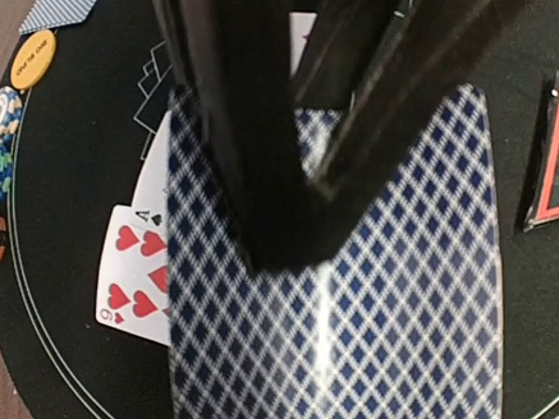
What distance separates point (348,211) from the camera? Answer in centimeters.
Its depth is about 7.0 centimeters.
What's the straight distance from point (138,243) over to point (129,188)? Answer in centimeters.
Estimated: 3.0 centimeters.
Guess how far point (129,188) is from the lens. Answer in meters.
Around 0.216 meters.
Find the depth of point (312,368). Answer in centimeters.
It's roughly 6.3 centimeters from the lens.
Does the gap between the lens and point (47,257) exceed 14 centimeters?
yes
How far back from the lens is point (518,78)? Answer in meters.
Depth: 0.157 meters.
